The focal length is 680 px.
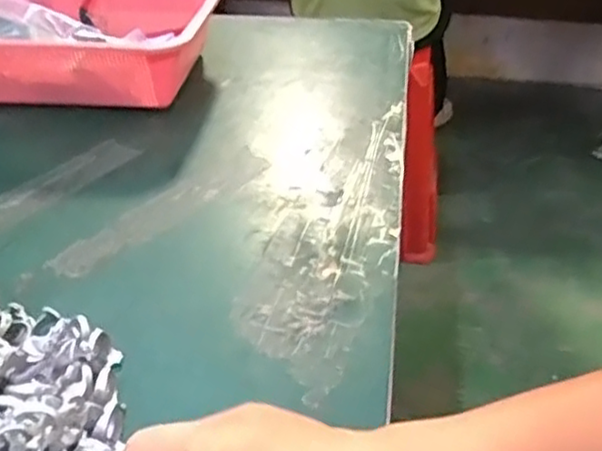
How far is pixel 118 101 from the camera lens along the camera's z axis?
2.136 ft

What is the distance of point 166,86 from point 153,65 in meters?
0.026

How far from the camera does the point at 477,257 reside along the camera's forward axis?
160.9cm

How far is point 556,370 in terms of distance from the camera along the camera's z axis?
138.4cm

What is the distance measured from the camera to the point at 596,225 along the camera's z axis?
1.707 m

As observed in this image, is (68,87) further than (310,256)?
Yes

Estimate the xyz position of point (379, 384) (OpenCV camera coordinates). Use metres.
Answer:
(0.045, 0.091, 0.394)

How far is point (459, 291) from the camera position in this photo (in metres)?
1.477

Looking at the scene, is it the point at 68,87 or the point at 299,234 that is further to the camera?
the point at 68,87

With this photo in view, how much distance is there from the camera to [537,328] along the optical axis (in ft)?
4.719

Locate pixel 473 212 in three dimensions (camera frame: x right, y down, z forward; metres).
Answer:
(0.444, -0.033, 1.728)

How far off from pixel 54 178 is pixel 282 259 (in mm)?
236

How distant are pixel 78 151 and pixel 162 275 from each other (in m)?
0.217

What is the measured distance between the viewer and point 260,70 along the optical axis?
0.754 meters

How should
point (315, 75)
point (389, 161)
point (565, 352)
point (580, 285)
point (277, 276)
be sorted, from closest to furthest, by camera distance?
point (277, 276)
point (389, 161)
point (315, 75)
point (565, 352)
point (580, 285)

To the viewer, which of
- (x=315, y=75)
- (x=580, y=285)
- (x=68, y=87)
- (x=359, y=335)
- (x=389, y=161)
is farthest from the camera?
(x=580, y=285)

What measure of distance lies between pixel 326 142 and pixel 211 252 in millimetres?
174

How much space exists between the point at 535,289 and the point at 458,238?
0.226 metres

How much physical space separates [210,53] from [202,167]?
237mm

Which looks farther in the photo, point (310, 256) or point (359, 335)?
point (310, 256)

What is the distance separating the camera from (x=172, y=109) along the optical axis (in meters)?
0.674

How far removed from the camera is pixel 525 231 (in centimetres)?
167.2

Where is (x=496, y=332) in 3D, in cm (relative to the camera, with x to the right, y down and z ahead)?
(41.2, 22.5, 143.4)
